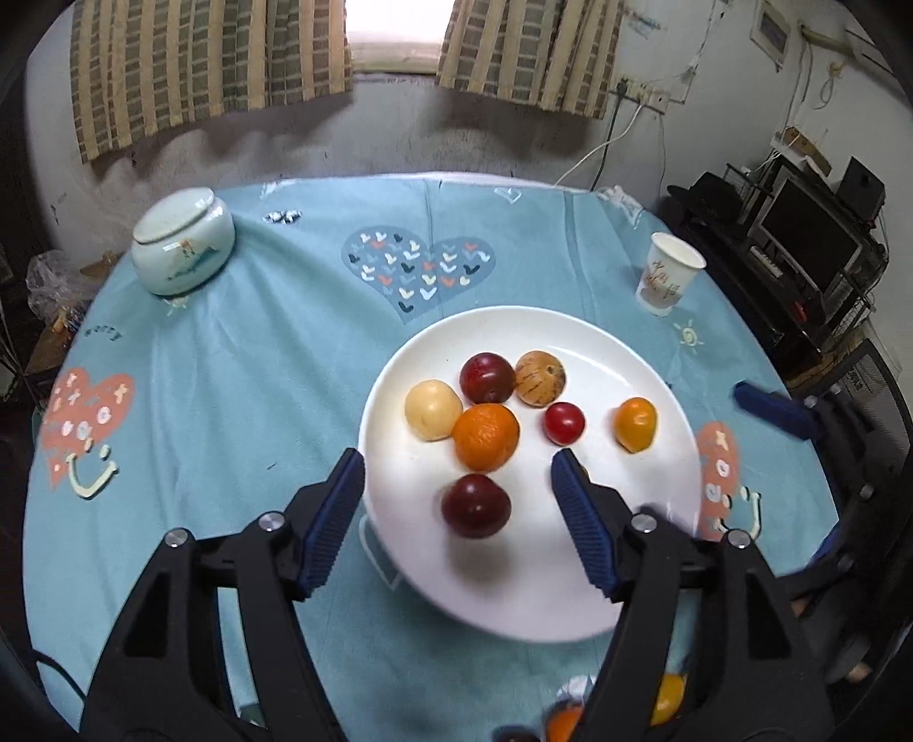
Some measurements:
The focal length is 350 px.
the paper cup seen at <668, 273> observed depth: 33 cm
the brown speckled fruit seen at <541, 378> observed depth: 25 cm
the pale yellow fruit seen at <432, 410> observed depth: 22 cm
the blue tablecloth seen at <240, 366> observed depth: 26 cm
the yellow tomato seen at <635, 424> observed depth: 24 cm
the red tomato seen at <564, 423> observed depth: 24 cm
